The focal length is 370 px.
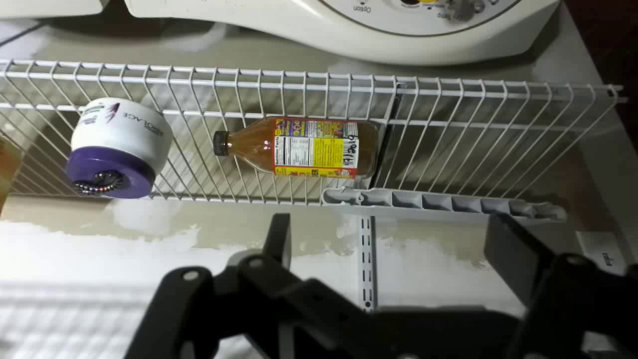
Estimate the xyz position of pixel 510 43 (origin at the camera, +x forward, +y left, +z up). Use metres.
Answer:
(0.568, -0.293, 0.215)

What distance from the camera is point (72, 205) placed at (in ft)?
2.177

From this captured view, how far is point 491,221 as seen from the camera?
0.158 metres

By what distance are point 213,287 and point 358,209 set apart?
1.712 ft

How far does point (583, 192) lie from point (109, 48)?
1.048 metres

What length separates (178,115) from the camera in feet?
1.500

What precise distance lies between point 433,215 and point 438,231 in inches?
2.37

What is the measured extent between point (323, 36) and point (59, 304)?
59.0 centimetres

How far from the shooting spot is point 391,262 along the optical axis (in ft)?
2.077

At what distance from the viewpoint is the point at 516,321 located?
9.3cm

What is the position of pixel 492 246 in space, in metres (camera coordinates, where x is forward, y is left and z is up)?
(0.155, -0.072, -0.027)

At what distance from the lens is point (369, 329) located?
79 mm

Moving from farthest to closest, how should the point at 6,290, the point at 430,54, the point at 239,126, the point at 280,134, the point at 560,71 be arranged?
the point at 560,71
the point at 6,290
the point at 430,54
the point at 239,126
the point at 280,134

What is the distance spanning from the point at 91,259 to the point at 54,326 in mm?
110

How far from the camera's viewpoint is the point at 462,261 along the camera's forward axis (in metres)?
0.633

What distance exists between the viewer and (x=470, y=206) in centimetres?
59.8

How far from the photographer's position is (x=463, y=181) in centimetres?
59.0

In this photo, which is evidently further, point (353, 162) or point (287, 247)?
point (353, 162)

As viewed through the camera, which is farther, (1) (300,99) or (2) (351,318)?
(1) (300,99)

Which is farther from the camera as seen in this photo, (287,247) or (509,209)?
(509,209)

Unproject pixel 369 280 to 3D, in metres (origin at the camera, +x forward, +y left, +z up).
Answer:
(0.616, -0.080, -0.166)

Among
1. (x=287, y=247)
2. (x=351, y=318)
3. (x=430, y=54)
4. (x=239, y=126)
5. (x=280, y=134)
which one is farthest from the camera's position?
(x=430, y=54)

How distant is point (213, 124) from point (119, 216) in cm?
32.3
